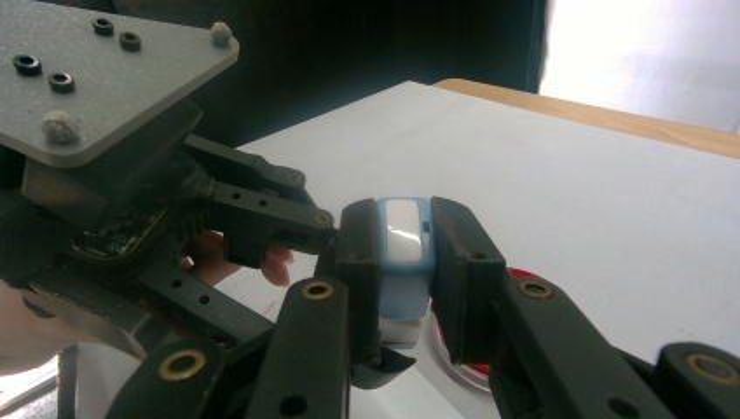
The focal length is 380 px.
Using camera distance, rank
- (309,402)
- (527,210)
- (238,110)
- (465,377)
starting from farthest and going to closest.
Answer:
(238,110) → (527,210) → (465,377) → (309,402)

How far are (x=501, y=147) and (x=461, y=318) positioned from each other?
1.173 ft

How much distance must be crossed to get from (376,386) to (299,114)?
1.221 meters

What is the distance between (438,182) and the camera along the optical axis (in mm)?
360

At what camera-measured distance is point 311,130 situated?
0.506 m

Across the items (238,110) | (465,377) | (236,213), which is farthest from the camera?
(238,110)

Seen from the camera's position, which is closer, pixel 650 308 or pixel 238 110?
pixel 650 308

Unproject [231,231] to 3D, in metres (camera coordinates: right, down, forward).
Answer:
(-0.054, 0.009, 0.149)

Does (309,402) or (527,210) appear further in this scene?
(527,210)

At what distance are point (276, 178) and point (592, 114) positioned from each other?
45.7cm

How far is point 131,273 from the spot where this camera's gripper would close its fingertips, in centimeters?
8.2

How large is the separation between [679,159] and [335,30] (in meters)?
1.069

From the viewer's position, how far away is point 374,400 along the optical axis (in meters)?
0.198

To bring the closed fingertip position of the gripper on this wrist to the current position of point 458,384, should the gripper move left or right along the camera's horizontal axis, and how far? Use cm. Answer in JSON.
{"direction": "right", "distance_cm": 3.8}

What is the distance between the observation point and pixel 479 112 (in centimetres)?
47.8

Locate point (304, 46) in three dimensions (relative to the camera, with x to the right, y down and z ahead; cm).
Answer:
(-20.0, -50.2, 116.8)

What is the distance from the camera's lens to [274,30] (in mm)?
1106

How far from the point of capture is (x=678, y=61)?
4.184ft

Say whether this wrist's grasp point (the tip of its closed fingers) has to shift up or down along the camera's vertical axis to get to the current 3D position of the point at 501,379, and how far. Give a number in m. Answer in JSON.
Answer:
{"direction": "down", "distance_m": 0.025}

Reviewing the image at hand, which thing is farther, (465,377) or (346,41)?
(346,41)

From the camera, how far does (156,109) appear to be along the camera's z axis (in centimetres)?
8.8

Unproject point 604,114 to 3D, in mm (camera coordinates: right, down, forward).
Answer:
(292, -117, 467)

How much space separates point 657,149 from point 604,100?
1.348 m

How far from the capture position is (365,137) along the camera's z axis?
1.520 ft

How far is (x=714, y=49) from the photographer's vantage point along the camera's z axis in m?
1.207

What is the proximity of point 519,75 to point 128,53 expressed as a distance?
1401 mm

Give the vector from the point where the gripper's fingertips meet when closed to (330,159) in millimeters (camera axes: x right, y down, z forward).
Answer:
(-52, -62, 316)
